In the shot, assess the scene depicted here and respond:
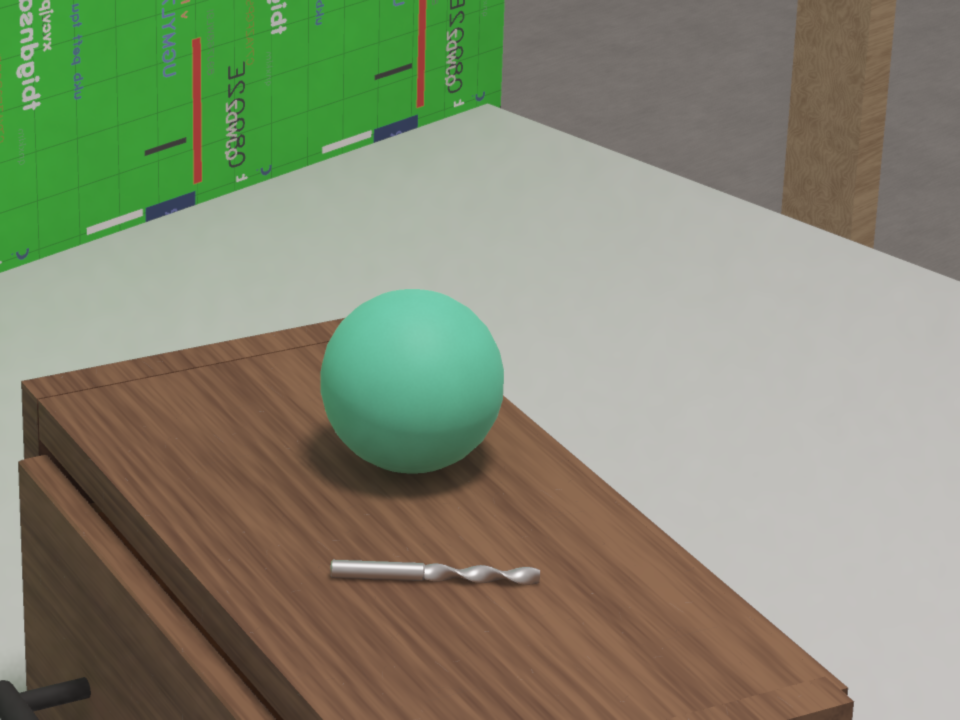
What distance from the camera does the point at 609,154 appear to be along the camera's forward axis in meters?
1.876

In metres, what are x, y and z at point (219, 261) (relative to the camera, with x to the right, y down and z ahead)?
(-0.142, -0.054, 1.719)

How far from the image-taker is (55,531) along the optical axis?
45.90 inches

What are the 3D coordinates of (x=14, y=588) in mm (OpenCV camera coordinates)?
(-206, 101, 1394)

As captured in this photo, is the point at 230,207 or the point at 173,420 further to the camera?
the point at 230,207

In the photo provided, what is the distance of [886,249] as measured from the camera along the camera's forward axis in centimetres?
343.2

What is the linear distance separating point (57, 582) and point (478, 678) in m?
0.219

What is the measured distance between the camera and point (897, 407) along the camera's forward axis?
158.3cm

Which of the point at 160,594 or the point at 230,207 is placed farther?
the point at 230,207

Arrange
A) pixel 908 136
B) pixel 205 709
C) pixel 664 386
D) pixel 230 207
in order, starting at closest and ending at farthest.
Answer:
pixel 205 709, pixel 664 386, pixel 230 207, pixel 908 136

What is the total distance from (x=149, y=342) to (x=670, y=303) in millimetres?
280

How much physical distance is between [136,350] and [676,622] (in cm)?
61.4

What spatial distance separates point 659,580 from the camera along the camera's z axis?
1084mm

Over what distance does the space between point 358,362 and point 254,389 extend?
0.335ft

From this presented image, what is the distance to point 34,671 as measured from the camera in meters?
1.221

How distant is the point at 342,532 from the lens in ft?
3.635

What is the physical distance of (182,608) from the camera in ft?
4.076
